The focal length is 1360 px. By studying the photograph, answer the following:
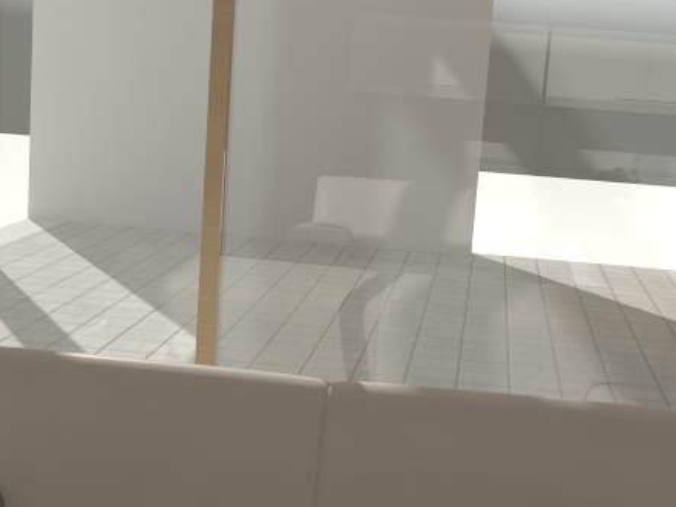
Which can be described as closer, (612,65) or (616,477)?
(616,477)

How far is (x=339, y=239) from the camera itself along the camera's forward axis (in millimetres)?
3615

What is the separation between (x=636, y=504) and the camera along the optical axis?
107 inches

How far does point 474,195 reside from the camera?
356cm

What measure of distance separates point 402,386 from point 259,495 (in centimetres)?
38

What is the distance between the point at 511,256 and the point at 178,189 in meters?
0.91

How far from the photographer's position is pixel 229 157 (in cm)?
362

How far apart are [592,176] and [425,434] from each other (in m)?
1.03

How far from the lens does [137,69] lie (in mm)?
3640

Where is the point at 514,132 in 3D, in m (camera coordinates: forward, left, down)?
(3.52, -0.46, -0.31)

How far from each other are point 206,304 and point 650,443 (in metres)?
1.38

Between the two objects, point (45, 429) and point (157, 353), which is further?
point (157, 353)

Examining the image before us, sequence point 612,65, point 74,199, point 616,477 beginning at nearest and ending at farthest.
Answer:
point 616,477 → point 612,65 → point 74,199

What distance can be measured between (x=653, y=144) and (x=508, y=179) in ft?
1.25

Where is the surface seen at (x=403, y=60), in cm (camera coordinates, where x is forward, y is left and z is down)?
(353, -17, -50)

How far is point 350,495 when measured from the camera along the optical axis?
9.11 ft

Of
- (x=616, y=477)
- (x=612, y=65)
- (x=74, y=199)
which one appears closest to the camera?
(x=616, y=477)

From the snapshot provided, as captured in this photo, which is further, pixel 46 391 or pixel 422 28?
pixel 422 28

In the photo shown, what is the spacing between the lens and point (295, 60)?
11.7ft

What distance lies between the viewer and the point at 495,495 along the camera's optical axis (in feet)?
9.03

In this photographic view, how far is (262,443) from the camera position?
2818 mm

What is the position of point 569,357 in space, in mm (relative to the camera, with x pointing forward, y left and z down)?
(3587, -614, 277)

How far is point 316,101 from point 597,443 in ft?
4.16
